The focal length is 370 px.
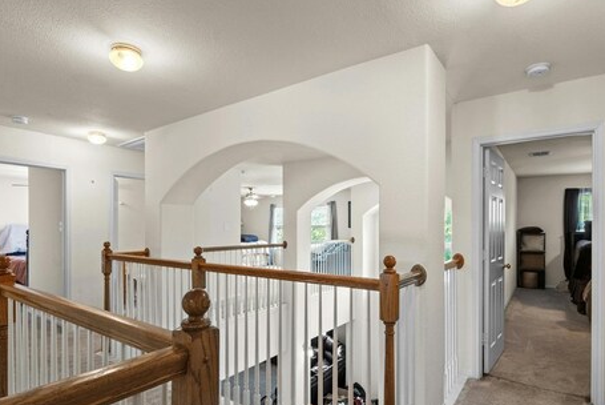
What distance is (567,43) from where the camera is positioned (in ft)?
7.19

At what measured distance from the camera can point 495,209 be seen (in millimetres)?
3444

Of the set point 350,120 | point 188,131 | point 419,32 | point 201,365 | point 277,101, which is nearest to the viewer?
point 201,365

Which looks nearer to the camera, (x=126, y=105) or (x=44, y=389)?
(x=44, y=389)

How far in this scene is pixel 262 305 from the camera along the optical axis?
15.8 ft

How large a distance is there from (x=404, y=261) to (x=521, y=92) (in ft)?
5.79

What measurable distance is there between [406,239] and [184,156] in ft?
8.12

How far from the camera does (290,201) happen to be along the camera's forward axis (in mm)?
5391

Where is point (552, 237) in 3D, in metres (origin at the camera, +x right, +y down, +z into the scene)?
(5.07, 0.73, 7.28)

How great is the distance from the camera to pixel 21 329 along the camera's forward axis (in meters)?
1.63

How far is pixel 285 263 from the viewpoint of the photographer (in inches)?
207

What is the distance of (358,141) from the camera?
8.09 ft

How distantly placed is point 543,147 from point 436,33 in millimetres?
3435

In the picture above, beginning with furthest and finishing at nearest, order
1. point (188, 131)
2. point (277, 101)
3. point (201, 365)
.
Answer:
point (188, 131) > point (277, 101) > point (201, 365)

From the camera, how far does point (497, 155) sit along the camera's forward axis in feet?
11.5

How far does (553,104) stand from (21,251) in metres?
9.07

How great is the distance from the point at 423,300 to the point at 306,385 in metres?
0.84

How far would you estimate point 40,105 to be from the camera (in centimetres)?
350

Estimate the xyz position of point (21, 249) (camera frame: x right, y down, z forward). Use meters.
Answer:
(-5.69, 0.99, 7.57)

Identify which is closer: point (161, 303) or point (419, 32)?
point (419, 32)

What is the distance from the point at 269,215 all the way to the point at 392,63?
10111 mm

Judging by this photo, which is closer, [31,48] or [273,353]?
[31,48]

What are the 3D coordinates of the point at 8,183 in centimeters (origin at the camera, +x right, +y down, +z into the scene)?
(-616, -37, 794)
